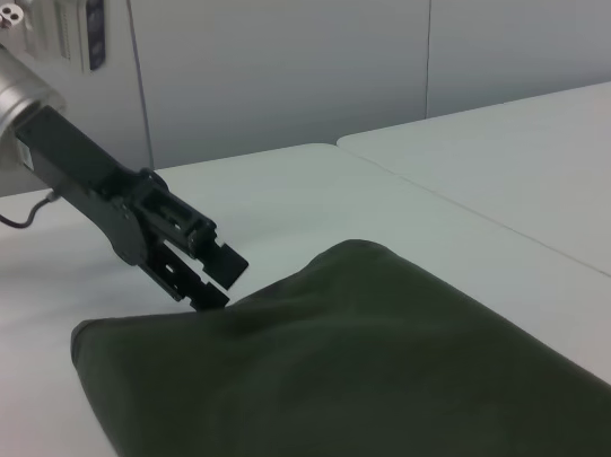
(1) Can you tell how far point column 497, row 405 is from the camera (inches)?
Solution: 14.2
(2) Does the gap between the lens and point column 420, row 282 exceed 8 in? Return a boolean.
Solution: true
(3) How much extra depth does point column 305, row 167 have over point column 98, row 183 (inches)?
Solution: 13.7
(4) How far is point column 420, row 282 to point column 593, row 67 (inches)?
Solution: 29.6
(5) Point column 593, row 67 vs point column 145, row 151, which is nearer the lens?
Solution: point column 145, row 151
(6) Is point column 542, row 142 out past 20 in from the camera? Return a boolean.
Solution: true
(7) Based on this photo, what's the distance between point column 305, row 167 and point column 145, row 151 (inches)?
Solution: 9.1
